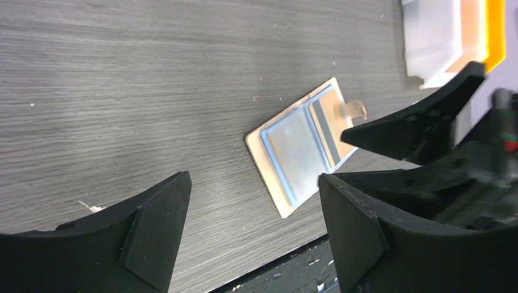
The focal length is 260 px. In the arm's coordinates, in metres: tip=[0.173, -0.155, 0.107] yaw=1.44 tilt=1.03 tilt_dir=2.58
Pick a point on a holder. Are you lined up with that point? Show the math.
Holder: pixel (299, 152)
Going straight down, the gripper lands at: (189, 170)
Error right in the picture: about 0.123 m
Error up in the picture: about 0.014 m
Picture right, in the arm's axes = (cos(yaw), sin(yaw)) = (cos(1.44), sin(1.44)) = (0.130, 0.991)
Picture up, in the arm's axes = (-sin(yaw), cos(yaw)) = (-0.991, 0.130)
Move = error right * picture right + error up * picture up = 0.123 * (0.130, 0.991) + 0.014 * (-0.991, 0.130) = (0.002, 0.124) m
Goal = tip + move = (0.173, -0.155) + (0.002, 0.124) = (0.175, -0.031) m
Distance to move = sqrt(0.002^2 + 0.124^2) = 0.124 m
Lined up (within 0.02 m)? 0.124 >= 0.02, so no
